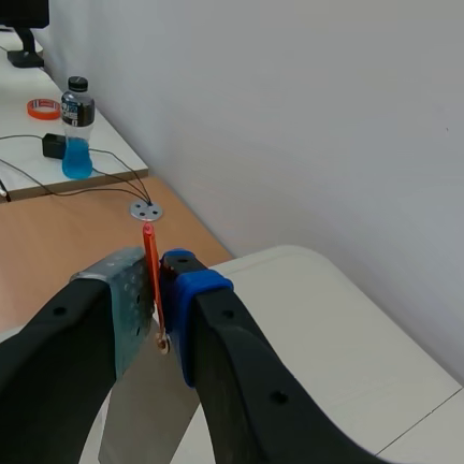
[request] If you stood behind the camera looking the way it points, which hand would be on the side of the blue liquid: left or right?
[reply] Left
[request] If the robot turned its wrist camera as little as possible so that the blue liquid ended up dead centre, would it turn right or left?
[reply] Left
